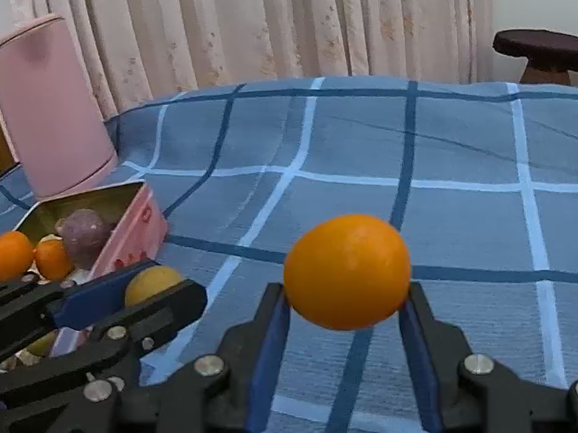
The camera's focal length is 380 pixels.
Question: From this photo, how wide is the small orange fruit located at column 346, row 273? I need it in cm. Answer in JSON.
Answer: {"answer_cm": 3.8}

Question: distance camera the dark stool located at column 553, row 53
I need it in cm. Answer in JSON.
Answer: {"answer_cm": 158.7}

